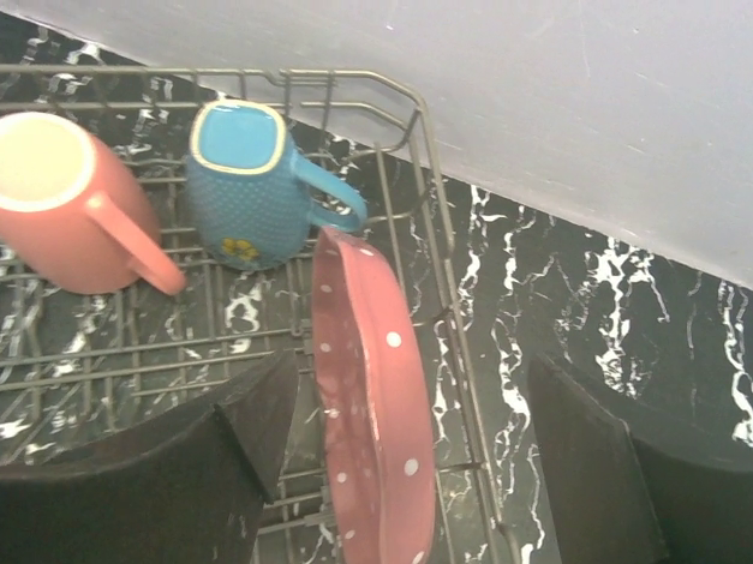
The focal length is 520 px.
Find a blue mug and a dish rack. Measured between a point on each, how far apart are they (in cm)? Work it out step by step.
Blue mug: pixel (257, 213), depth ≈ 31.1 cm
Dish rack: pixel (45, 365), depth ≈ 33.7 cm
Offset across the image ≈ 17.6 cm
Depth offset = 33.7 - 31.1 = 2.6 cm
Straight-line distance = sqrt(offset across the image^2 + depth offset^2) = sqrt(17.6^2 + 2.6^2) = 17.8 cm
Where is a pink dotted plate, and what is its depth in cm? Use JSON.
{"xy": [370, 375], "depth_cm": 19.3}
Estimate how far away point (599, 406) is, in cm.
9.7
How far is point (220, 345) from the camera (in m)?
0.368
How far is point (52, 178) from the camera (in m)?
0.263
